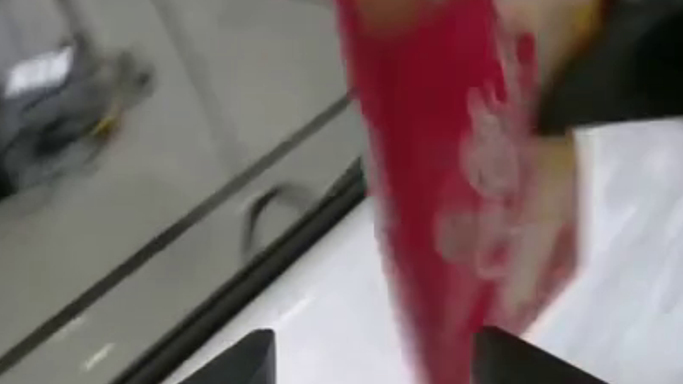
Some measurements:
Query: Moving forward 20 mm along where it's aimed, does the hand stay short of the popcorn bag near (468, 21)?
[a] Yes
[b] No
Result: [a]
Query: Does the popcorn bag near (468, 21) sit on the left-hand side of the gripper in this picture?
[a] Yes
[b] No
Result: [b]
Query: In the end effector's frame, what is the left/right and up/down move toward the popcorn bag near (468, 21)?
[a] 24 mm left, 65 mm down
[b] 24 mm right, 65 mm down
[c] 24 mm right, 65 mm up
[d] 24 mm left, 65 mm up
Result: [c]
